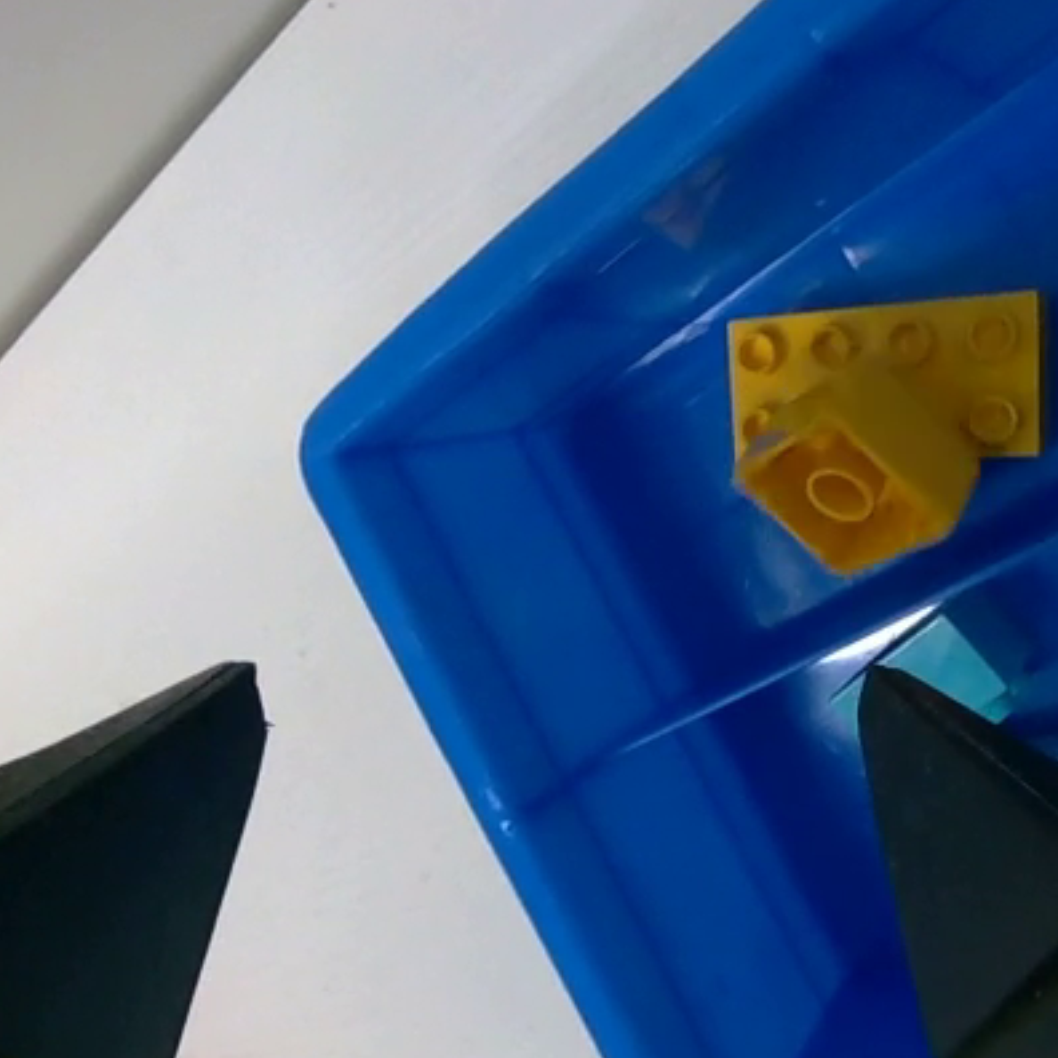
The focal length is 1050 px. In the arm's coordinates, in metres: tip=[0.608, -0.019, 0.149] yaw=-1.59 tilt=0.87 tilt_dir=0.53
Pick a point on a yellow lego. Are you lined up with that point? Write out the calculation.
Yellow lego: pixel (869, 410)
Going straight down, the gripper lands at: (839, 569)
Gap right in the picture ≈ 0.018 m
Gap up in the picture ≈ 0.038 m
Picture right, in the arm's axes = (cos(yaw), sin(yaw)) = (cos(-1.59), sin(-1.59)) = (-0.019, -1.000)
Picture up, in the arm's axes = (-sin(yaw), cos(yaw)) = (1.000, -0.019)
Move = gap right × picture right + gap up × picture up = 0.018 × (-0.019, -1.000) + 0.038 × (1.000, -0.019) = (0.038, -0.019) m
Goal = tip + move = (0.608, -0.019) + (0.038, -0.019) = (0.646, -0.038) m
Length of the move = √(0.038² + (-0.019)²) = 0.042 m
Lined up (within 0.02 m)? 0.042 ≥ 0.02, so no
